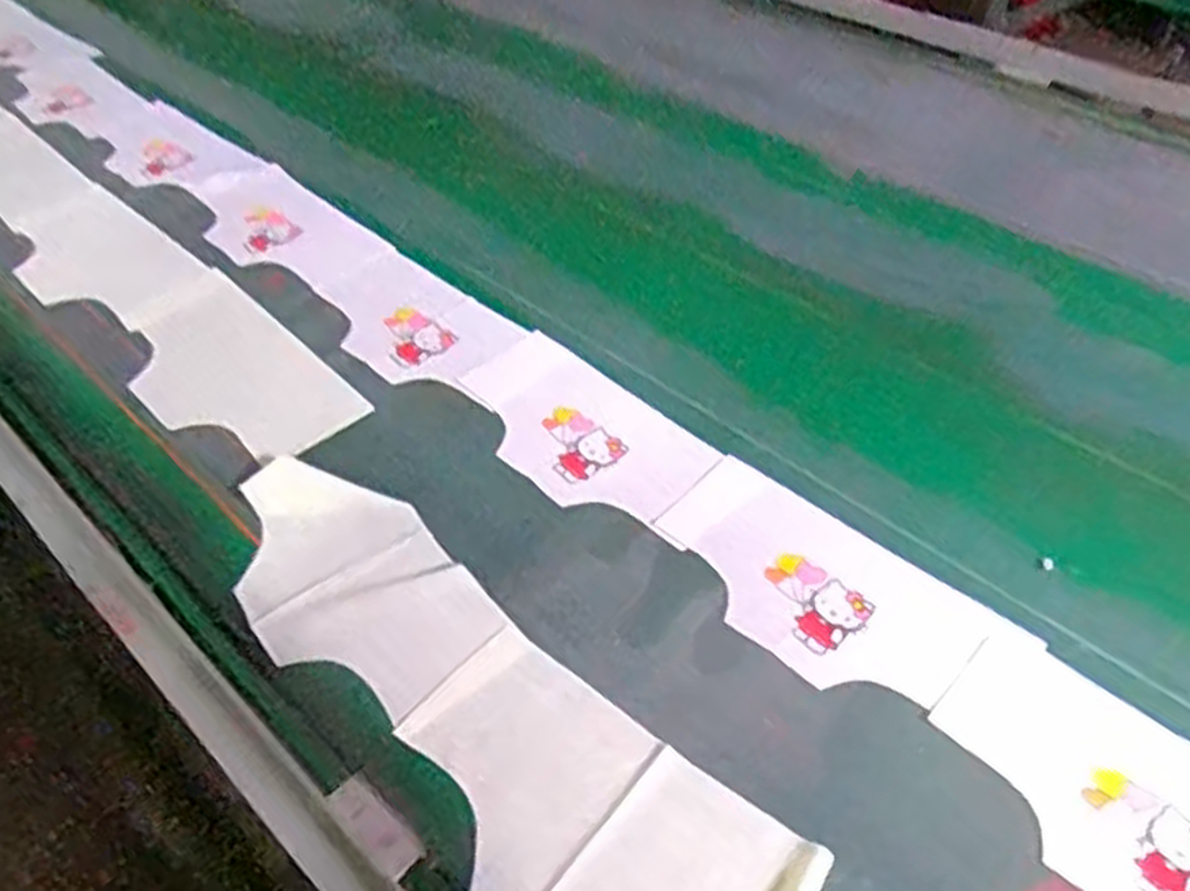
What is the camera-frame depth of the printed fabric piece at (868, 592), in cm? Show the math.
Opposite edges: (655, 523), (1043, 648)
Physical size across the line of sight ≈ 31.0 cm
Apparent size = sqrt((1043 - 655)^2 + (648 - 523)^2) = 408 px
Focal length ≈ 970 px
Depth = focal length * physical size / apparent size = 970 * 31.0 / 408 = 73.7 cm
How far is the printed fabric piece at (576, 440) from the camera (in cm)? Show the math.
Opposite edges: (472, 370), (672, 506)
Physical size across the line of sight ≈ 21.4 cm
Apparent size = sqrt((672 - 472)^2 + (506 - 370)^2) = 242 px
Depth = focal length * physical size / apparent size = 970 * 21.4 / 242 = 85.8 cm
